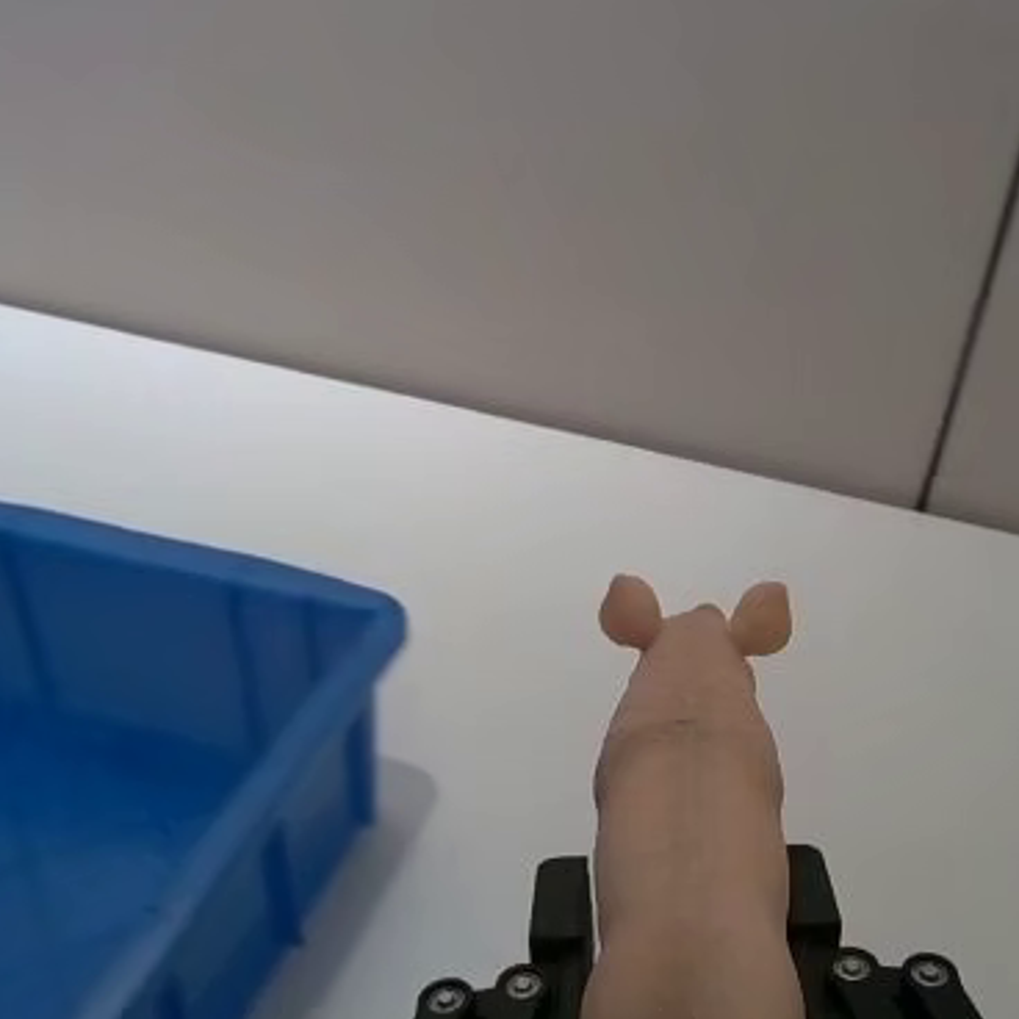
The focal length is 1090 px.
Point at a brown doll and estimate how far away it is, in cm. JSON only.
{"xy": [693, 1017], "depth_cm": 13.4}
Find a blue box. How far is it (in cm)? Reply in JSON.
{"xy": [73, 754], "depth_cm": 33.5}
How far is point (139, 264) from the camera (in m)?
0.57
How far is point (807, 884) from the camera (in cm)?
15.8
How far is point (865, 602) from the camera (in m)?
0.46
